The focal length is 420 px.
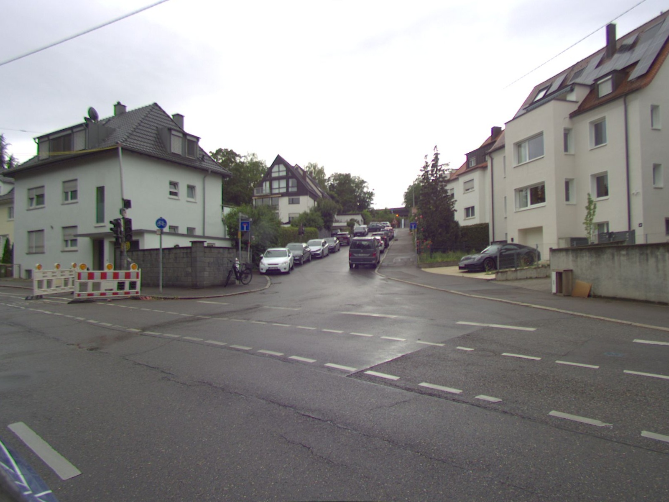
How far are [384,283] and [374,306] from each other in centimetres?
809

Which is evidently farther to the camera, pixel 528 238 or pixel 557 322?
pixel 528 238

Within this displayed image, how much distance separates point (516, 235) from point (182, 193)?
22.7m

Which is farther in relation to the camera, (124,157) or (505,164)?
(505,164)

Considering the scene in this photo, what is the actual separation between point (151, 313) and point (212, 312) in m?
1.72

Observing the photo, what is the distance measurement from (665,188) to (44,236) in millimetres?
37396

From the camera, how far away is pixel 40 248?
94.9 ft

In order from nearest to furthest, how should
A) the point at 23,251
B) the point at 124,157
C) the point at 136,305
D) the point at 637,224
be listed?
the point at 136,305 → the point at 637,224 → the point at 124,157 → the point at 23,251

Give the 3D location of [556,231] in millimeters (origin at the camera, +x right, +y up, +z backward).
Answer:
(13185, 1105, -24616)

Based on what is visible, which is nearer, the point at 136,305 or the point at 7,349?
the point at 7,349

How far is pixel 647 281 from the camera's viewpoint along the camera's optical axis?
426 inches

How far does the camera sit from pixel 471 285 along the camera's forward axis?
16.9 m

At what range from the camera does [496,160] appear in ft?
106

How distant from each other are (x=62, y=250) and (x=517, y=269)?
27550 millimetres

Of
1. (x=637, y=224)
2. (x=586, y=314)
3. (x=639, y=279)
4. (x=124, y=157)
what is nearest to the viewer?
(x=586, y=314)

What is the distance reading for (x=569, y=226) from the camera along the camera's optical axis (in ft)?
81.2

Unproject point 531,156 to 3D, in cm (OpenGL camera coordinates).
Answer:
(1379, 639, -2893)

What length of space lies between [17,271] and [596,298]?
116 ft

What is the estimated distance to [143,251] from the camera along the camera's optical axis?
21977mm

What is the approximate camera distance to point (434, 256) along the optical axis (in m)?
27.7

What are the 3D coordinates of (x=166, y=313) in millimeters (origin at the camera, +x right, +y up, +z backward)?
(-4659, -1688, -11617)

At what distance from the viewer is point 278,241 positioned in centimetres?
3047

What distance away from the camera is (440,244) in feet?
101
